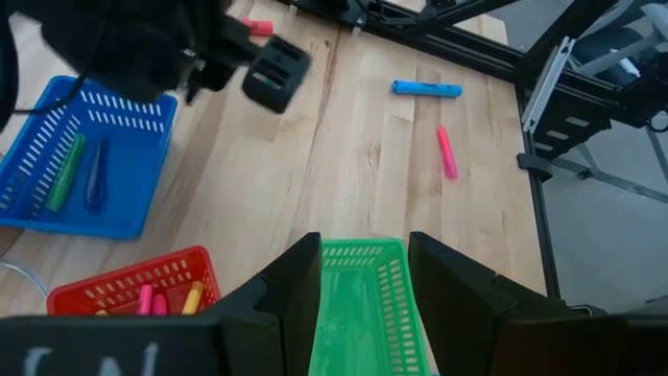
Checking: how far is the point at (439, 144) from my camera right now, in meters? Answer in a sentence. The point at (439, 144) appears at a camera distance of 0.495 m.
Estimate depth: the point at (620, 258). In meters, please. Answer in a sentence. The point at (620, 258) appears at a camera distance of 1.692 m.
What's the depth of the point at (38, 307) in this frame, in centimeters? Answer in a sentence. The range from the camera to the point at (38, 307) is 28.4 cm.
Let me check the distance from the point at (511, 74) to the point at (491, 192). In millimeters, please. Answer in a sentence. Measured in 3D, the distance from the point at (511, 74) to the point at (491, 192) is 264 mm.
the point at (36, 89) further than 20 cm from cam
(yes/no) yes
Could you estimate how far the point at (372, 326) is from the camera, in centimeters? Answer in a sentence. Measured from the camera, the point at (372, 326) is 34.8 cm away.
